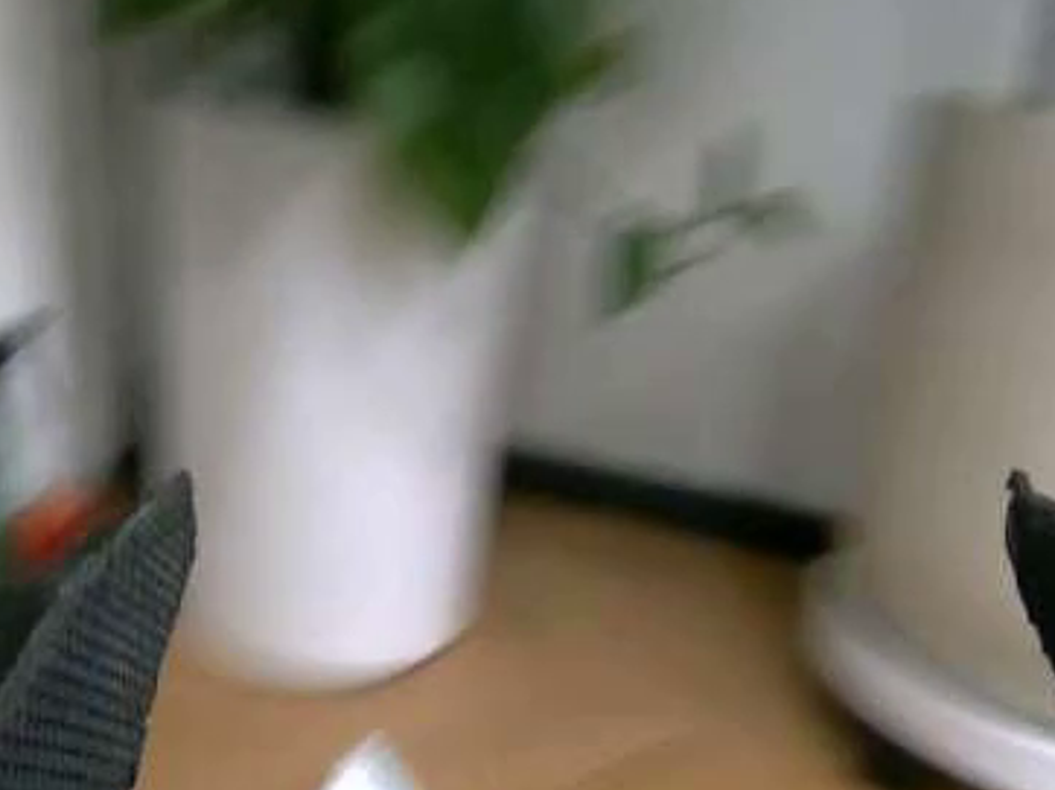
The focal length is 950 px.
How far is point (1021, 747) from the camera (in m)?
0.86
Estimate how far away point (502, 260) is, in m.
0.93
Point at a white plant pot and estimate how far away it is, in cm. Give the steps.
Pixel: (319, 421)
Edges: (159, 387), (500, 400)
Size in the image = sqrt((500 - 159)**2 + (400 - 387)**2) = 341 px
Physical size ~ 34.0 cm
Depth = focal length * physical size / size in the image = 950 * 34.0 / 341 = 94.7 cm
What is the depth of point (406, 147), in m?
0.73
